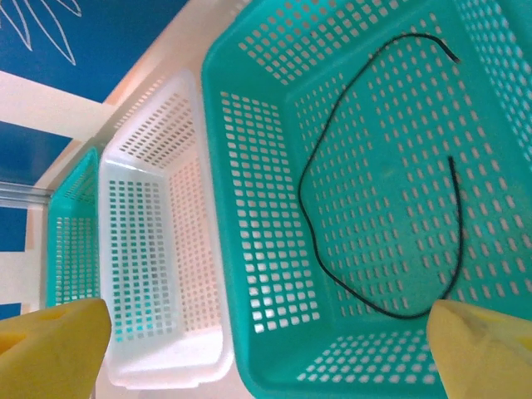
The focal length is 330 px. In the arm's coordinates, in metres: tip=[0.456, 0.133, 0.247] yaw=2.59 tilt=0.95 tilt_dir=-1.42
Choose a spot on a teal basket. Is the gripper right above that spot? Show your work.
Teal basket: pixel (379, 199)
Spot straight below the gripper: (457, 284)
Error right in the picture ≈ -0.060 m
Error up in the picture ≈ 0.076 m
Picture right, in the arm's axes = (cos(yaw), sin(yaw)) = (cos(2.59), sin(2.59)) = (-0.852, 0.524)
Picture up, in the arm's axes = (-sin(yaw), cos(yaw)) = (-0.524, -0.852)
Move = error right × picture right + error up × picture up = -0.060 × (-0.852, 0.524) + 0.076 × (-0.524, -0.852) = (0.011, -0.096) m
Target = tip + move = (0.456, 0.133) + (0.011, -0.096) = (0.467, 0.037) m
Distance to move = √(0.011² + (-0.096)²) = 0.097 m
Lined up (within 0.02 m)? 0.097 ≥ 0.02, so no
